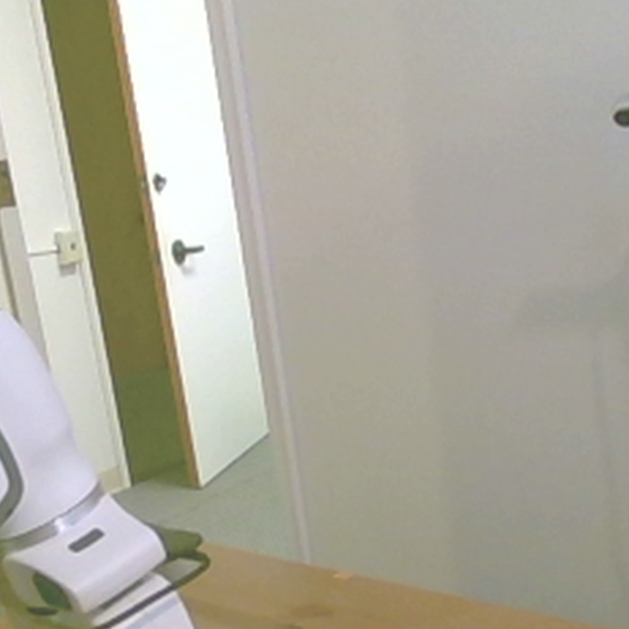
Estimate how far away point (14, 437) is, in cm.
61.2
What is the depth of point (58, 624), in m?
0.69
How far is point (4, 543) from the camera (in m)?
0.63
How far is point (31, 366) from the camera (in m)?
0.63
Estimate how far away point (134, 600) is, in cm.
61.8
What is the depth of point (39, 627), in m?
0.72
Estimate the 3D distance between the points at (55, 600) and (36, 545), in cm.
3.5
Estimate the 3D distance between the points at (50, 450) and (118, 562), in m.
0.08
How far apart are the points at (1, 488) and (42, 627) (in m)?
0.17
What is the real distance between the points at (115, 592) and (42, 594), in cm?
5.1
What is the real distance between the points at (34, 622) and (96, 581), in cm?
15.0
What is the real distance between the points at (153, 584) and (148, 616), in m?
0.02
